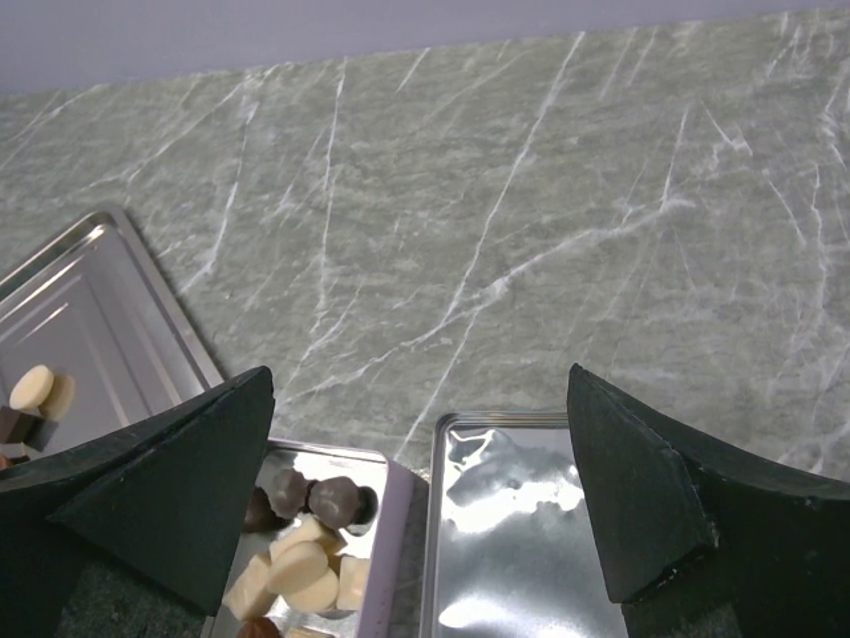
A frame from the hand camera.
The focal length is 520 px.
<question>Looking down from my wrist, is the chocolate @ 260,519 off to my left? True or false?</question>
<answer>true</answer>
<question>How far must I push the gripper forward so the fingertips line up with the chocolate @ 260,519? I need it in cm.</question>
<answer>3.1 centimetres or so.</answer>
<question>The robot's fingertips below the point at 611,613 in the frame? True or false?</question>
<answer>False.</answer>
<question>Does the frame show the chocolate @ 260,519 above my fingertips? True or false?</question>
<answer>False.</answer>
